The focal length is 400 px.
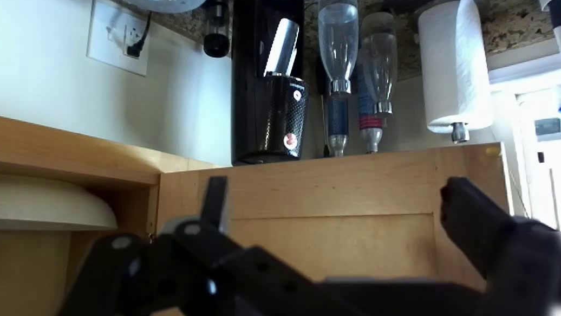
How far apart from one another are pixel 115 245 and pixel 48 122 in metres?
0.680

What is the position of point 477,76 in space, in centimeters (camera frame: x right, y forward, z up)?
(44.3, 91.3, 18.3)

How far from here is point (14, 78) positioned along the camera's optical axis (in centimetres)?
64.1

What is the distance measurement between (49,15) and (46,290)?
0.474 metres

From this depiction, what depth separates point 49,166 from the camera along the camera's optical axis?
38.3cm

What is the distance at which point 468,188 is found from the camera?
14.9 cm

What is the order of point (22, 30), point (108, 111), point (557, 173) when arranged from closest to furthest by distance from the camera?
point (22, 30), point (108, 111), point (557, 173)

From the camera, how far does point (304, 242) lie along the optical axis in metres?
0.361

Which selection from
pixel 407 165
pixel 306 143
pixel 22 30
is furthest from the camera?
pixel 306 143

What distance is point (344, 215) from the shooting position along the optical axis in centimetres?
35.4

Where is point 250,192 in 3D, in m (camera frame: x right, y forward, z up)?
(-0.030, 0.399, -0.034)

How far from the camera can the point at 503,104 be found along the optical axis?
1.025 metres

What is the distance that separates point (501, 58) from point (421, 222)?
0.872 metres

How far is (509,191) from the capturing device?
320mm

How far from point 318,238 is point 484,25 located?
950 millimetres

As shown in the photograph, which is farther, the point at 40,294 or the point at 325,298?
the point at 40,294

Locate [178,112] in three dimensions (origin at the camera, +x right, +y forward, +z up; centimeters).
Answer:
(-23.0, 88.9, 10.3)

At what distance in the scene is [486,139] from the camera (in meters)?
1.026

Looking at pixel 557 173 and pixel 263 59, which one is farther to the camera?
pixel 557 173

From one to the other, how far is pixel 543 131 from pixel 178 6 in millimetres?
898

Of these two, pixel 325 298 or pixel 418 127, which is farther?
pixel 418 127

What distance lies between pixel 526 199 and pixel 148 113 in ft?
2.958

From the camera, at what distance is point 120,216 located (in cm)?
51.5
